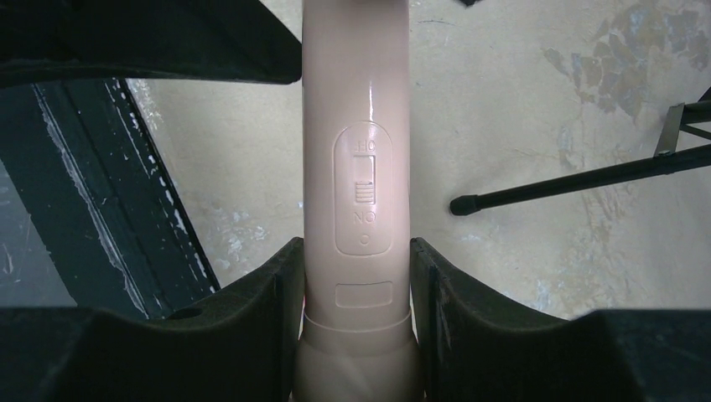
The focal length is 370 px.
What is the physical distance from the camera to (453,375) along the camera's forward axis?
0.256 ft

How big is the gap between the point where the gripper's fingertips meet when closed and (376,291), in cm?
4.4

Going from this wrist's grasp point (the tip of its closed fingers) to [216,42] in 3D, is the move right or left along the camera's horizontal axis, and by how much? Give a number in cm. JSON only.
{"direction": "left", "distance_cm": 4.4}

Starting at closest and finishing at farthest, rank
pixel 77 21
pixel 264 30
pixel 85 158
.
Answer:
pixel 77 21
pixel 264 30
pixel 85 158

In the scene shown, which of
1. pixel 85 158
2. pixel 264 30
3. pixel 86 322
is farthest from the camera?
pixel 85 158

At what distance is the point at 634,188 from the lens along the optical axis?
1.196 ft

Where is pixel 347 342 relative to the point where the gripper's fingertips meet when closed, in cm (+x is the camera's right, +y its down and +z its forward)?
(-0.3, 2.4, -4.3)

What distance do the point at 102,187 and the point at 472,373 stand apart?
0.34m

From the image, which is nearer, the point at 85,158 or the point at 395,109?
the point at 395,109

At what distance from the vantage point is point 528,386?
0.05 meters

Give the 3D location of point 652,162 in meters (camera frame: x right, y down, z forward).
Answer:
(0.190, -0.029, 0.235)

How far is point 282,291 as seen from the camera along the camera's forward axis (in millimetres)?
100

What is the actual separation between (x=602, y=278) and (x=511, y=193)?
0.17 meters

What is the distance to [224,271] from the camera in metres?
0.33

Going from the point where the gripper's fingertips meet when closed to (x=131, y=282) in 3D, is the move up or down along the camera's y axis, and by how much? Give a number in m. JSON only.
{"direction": "down", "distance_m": 0.051}

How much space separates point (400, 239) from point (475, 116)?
0.27m

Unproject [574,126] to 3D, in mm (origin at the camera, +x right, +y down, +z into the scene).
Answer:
(207, -78, 352)

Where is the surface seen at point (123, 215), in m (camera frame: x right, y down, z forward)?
(-0.206, 0.007, 0.312)

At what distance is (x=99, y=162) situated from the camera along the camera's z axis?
0.31m

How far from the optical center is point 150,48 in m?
0.10

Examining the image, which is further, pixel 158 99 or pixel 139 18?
pixel 158 99

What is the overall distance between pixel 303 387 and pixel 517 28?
0.36 meters

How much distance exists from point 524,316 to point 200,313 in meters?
0.06

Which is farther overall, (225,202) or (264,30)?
(225,202)

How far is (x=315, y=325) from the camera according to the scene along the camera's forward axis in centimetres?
11.0

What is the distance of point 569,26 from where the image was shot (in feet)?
1.12

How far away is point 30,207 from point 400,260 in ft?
1.13
